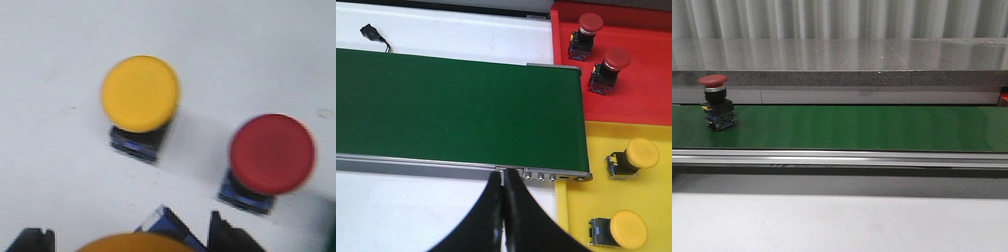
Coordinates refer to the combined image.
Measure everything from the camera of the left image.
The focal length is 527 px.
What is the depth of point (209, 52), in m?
0.329
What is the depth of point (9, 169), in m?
0.321
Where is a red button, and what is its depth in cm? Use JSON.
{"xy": [269, 155], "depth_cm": 23.6}
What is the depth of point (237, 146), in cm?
23.9
